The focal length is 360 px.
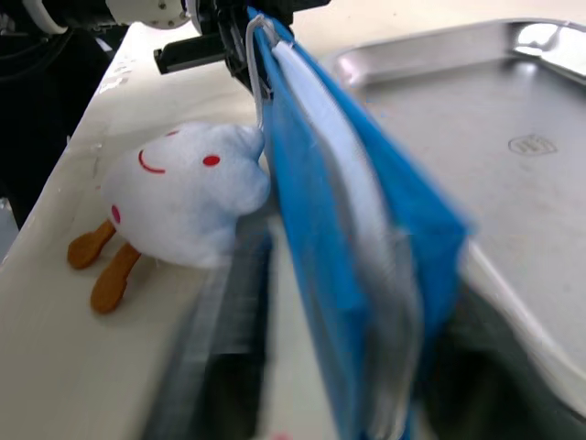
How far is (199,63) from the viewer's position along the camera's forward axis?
22.4cm

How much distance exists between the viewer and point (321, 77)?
98 millimetres

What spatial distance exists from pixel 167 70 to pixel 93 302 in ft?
0.473

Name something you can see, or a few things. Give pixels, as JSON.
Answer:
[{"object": "pack", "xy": [340, 230]}]

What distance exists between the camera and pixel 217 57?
22.4cm

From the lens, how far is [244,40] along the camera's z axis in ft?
0.632

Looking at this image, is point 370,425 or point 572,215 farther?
point 572,215

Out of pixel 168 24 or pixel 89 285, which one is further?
pixel 168 24

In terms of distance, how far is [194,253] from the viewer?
0.149 m

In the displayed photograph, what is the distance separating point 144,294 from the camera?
0.552ft

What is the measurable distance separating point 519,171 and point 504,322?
155 mm

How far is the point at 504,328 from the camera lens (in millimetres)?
62

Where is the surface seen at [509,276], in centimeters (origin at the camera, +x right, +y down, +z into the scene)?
(8.6, 2.4, 14.3)

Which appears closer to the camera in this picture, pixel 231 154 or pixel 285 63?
pixel 285 63

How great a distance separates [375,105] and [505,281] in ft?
0.524

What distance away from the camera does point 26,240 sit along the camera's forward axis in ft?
0.683

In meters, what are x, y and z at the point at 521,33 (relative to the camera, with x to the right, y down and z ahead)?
(0.177, -0.143, 0.280)
